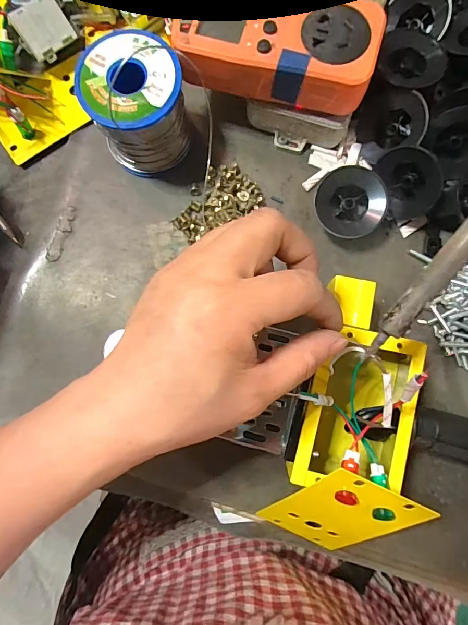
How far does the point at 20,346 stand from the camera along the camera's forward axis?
261mm

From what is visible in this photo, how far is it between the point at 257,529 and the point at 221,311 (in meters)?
0.198

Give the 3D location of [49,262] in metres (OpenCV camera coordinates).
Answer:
(-0.136, -0.037, 0.272)

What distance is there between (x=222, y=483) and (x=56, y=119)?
30.0 centimetres

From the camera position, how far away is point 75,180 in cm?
28.5

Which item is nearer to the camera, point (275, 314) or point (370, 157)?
point (275, 314)

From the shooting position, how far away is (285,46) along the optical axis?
225 mm

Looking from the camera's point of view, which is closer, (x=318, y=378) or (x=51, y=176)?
(x=318, y=378)

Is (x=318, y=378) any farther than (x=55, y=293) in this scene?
No

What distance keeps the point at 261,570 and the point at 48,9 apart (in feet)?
1.326

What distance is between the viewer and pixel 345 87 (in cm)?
22.8

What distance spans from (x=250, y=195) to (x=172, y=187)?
0.061 metres

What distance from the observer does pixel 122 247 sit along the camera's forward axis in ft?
0.904

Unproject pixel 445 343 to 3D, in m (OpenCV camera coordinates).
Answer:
(0.149, 0.022, 0.260)

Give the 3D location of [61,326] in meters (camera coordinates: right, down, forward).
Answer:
(-0.125, 0.010, 0.267)

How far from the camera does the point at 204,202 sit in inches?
10.91

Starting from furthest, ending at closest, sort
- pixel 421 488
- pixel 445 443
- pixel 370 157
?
pixel 370 157 > pixel 421 488 > pixel 445 443

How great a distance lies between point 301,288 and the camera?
5.96 inches

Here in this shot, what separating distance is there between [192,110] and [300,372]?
0.773ft

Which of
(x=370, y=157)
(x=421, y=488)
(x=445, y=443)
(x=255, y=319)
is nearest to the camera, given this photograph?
(x=255, y=319)

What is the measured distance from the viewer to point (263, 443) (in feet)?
0.768

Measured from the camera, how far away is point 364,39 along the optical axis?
0.739ft

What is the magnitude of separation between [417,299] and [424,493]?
0.156m
